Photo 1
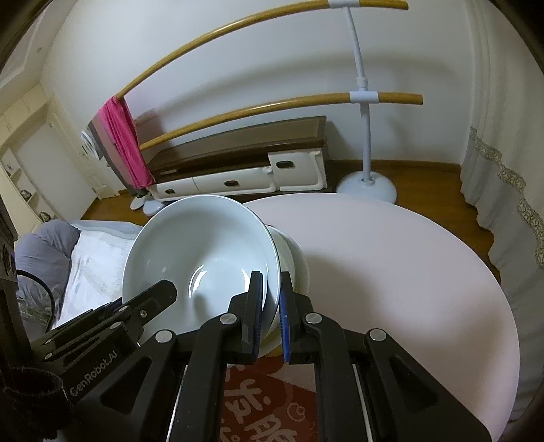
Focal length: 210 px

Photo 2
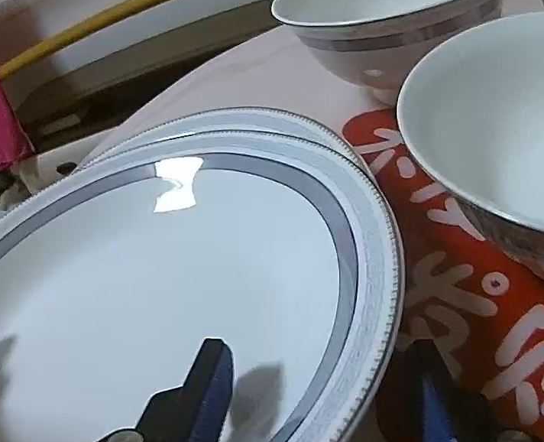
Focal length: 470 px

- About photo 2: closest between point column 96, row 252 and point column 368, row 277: point column 368, row 277
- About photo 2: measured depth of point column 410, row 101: 0.14 metres
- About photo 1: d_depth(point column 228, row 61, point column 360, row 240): 0.72 metres
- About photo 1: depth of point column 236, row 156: 1.15 metres
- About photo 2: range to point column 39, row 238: 0.22 metres
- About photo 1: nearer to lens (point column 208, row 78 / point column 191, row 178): point column 208, row 78
